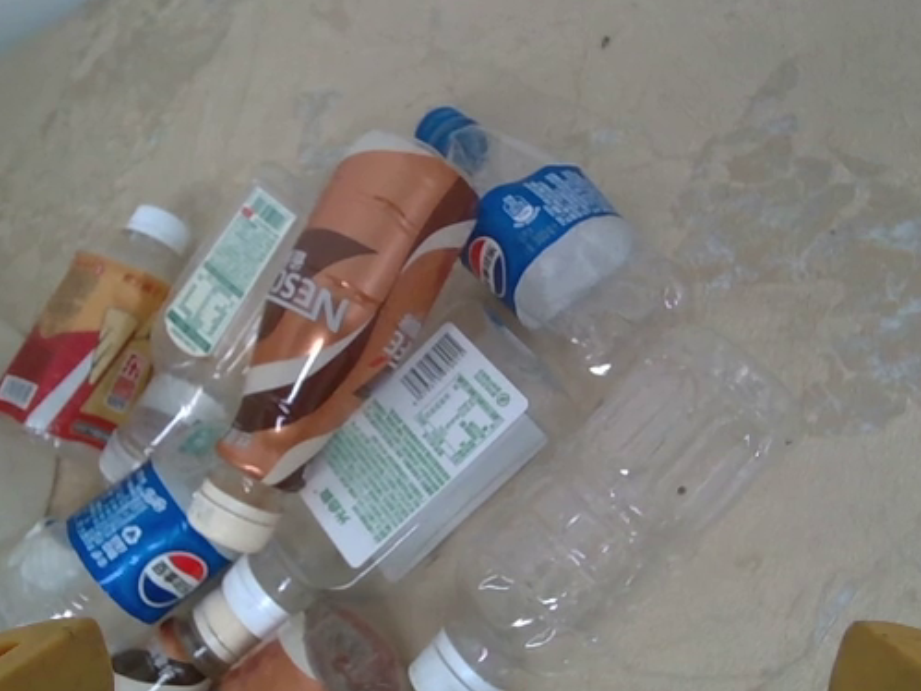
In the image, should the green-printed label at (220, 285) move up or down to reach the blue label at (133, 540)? down
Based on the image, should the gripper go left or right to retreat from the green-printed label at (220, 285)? right
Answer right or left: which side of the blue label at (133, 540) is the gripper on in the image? right
